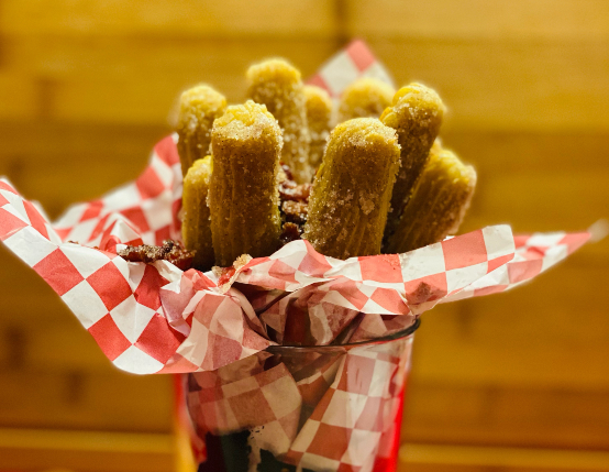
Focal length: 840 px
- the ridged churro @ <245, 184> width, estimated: 2.2 cm
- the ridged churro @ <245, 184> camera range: 28.8 cm
